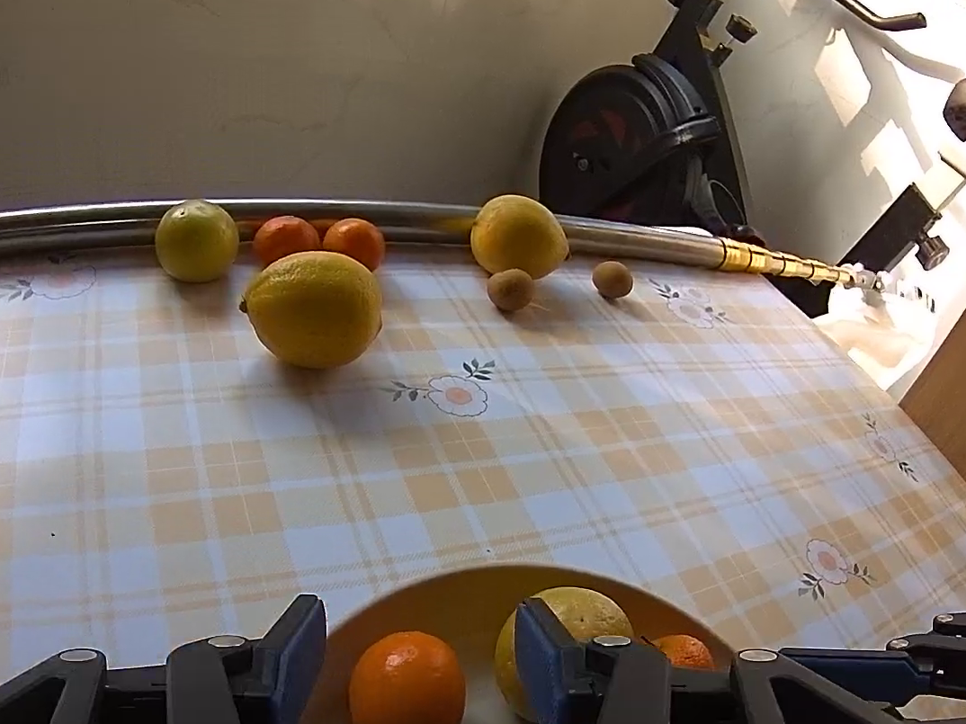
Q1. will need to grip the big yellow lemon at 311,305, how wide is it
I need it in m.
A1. 0.06 m

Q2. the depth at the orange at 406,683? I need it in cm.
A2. 15 cm

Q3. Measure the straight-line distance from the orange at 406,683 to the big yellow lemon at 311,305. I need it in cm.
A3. 17 cm

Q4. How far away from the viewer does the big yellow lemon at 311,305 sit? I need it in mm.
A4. 277 mm

